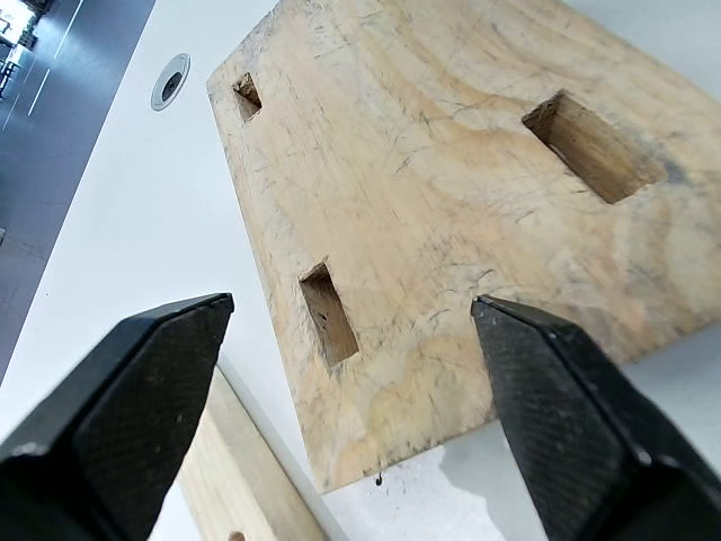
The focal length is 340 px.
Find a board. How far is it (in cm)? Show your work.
Pixel: (241, 496)
Endpoints: (189, 506), (272, 453)
Size in the image = sqrt((272 - 189)**2 + (506 - 453)**2) = 98 px
Real size ~ 3.8 cm
Distance = focal length * real size / size in the image = 340 * 3.8 / 98 = 13.2 cm
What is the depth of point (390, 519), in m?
0.119
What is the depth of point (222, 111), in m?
0.174
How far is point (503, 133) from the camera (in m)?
0.103
